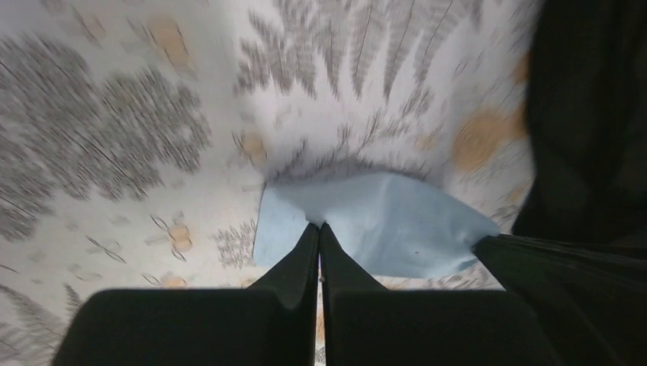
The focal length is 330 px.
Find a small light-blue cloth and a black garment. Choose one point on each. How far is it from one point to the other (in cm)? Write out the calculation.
Small light-blue cloth: pixel (407, 230), depth ~ 19.7 cm
Black garment: pixel (585, 206), depth ~ 26.7 cm
Difference in the image plane ~ 16.5 cm
Depth difference = 26.7 - 19.7 = 7.0 cm
Total distance = sqrt(difference in the image plane**2 + depth difference**2) = sqrt(16.5**2 + 7.0**2) = 17.9 cm
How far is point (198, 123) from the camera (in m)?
0.151
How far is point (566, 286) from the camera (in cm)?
15.8
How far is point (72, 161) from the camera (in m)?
0.139
